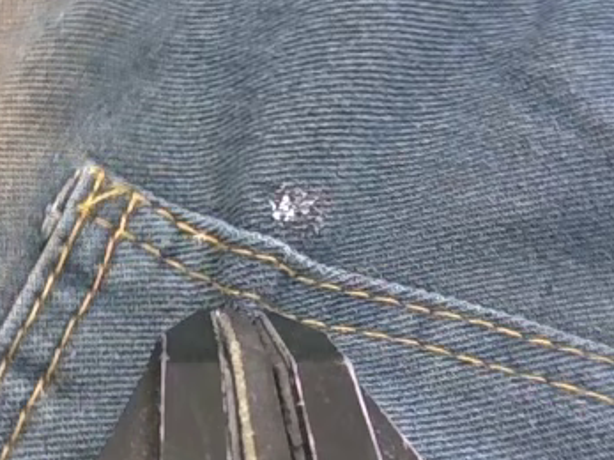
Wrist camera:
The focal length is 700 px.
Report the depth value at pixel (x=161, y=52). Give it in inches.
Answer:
approx. 4.6in
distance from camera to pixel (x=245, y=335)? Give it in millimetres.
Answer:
approx. 77mm
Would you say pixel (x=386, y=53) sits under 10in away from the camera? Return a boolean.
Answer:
true
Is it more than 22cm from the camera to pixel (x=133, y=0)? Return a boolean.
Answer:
false
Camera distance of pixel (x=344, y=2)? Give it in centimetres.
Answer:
approx. 11.5cm
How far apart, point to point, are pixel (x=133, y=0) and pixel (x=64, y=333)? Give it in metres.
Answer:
approx. 0.060m
